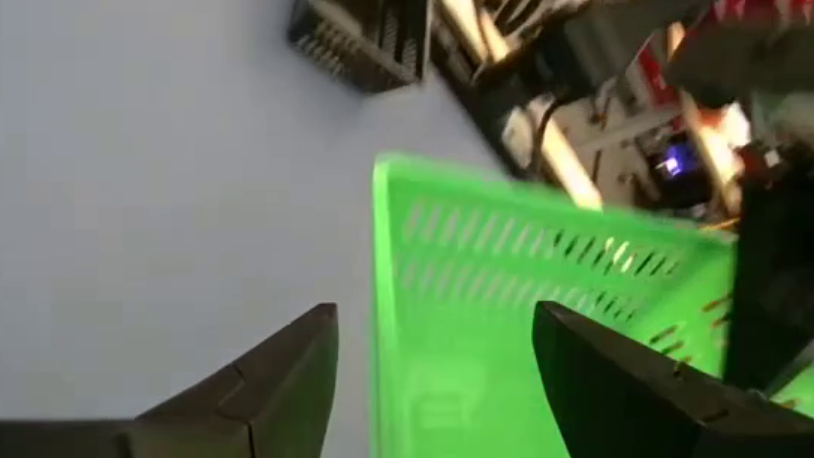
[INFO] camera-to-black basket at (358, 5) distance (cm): 43
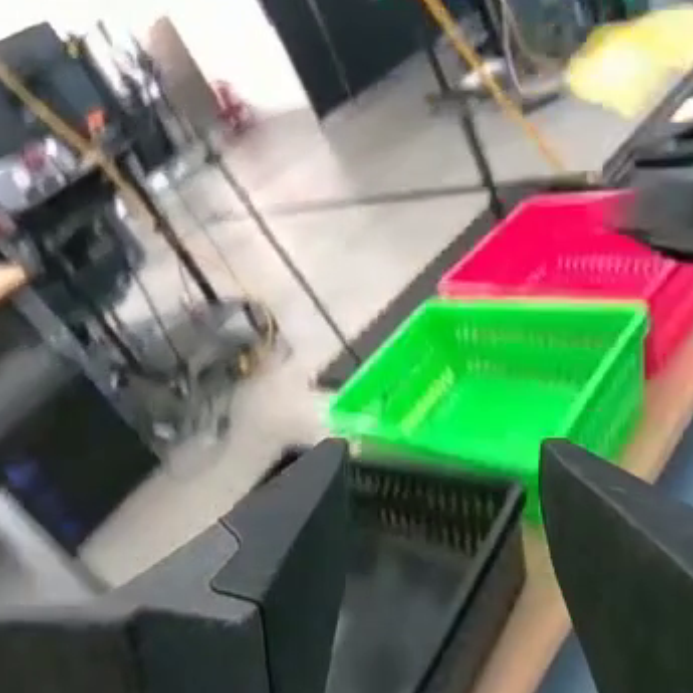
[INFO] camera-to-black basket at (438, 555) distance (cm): 34
